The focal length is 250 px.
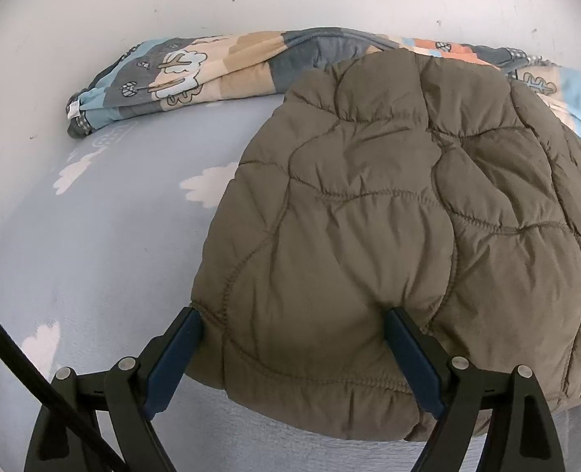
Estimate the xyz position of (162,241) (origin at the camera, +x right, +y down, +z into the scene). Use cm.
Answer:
(-13.1, 0.6, 23.9)

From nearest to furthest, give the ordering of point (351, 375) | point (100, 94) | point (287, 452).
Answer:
point (351, 375), point (287, 452), point (100, 94)

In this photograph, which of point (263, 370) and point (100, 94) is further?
point (100, 94)

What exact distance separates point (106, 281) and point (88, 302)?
0.106 feet

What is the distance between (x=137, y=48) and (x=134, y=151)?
56.5 cm

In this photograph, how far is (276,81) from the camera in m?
0.43

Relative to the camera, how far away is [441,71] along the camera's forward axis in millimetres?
158

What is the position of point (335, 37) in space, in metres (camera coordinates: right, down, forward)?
(0.085, -0.382, 0.377)

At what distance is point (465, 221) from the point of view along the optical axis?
11.2 cm

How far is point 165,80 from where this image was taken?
439 mm

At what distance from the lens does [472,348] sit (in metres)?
0.09

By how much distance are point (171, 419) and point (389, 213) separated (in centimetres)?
19.8

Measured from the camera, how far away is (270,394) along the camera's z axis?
102 mm

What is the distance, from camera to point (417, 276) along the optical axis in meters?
0.11

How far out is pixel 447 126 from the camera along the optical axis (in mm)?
152

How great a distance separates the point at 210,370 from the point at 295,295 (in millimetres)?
60

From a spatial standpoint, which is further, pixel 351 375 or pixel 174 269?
pixel 174 269
